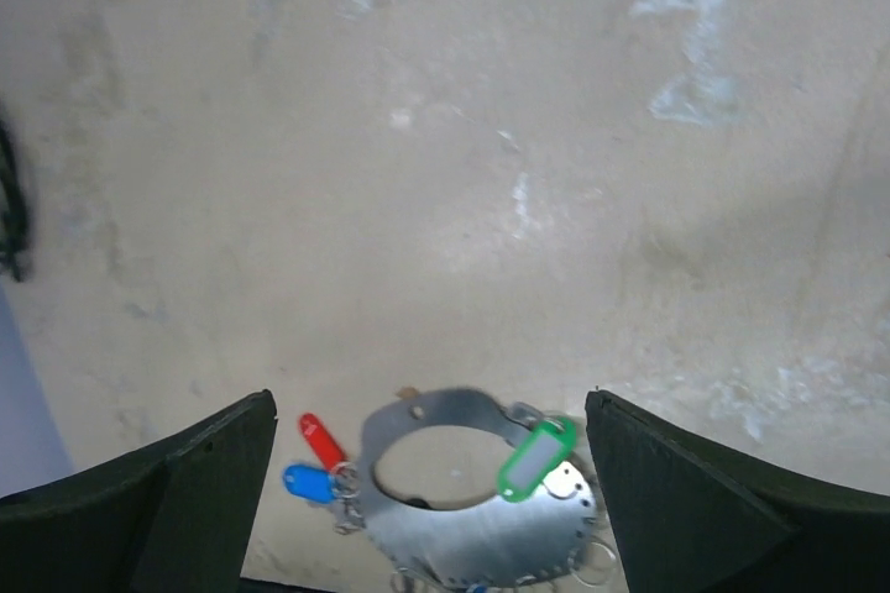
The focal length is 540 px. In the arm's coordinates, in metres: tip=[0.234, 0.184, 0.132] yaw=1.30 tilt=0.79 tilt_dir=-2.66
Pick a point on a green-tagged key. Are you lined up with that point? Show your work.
Green-tagged key: at (549, 444)
Going straight down, the gripper lands at: (584, 304)
Error right in the image ≈ -0.008 m
Error up in the image ≈ -0.070 m
Image right, in the arm's axes = (cos(yaw), sin(yaw)) = (cos(1.30), sin(1.30)) = (0.267, 0.964)
Image up, in the arm's axes = (-sin(yaw), cos(yaw)) = (-0.964, 0.267)
Move = error right × image right + error up × image up = -0.008 × (0.267, 0.964) + (-0.070) × (-0.964, 0.267) = (0.065, -0.026) m
Target = tip + move = (0.234, 0.184) + (0.065, -0.026) = (0.299, 0.158) m
Length of the move = √(0.065² + (-0.026)²) = 0.070 m
Lined up (within 0.02 m)? 0.070 ≥ 0.02, so no
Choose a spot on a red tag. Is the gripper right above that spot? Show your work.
Red tag: at (328, 450)
Going straight down, the gripper lands at: (584, 304)
Error right in the image ≈ -0.168 m
Error up in the image ≈ -0.129 m
Image right, in the arm's axes = (cos(yaw), sin(yaw)) = (cos(1.30), sin(1.30)) = (0.267, 0.964)
Image up, in the arm's axes = (-sin(yaw), cos(yaw)) = (-0.964, 0.267)
Move = error right × image right + error up × image up = -0.168 × (0.267, 0.964) + (-0.129) × (-0.964, 0.267) = (0.079, -0.196) m
Target = tip + move = (0.234, 0.184) + (0.079, -0.196) = (0.313, -0.012) m
Length of the move = √(0.079² + (-0.196)²) = 0.211 m
Lined up (within 0.02 m)? 0.211 ≥ 0.02, so no
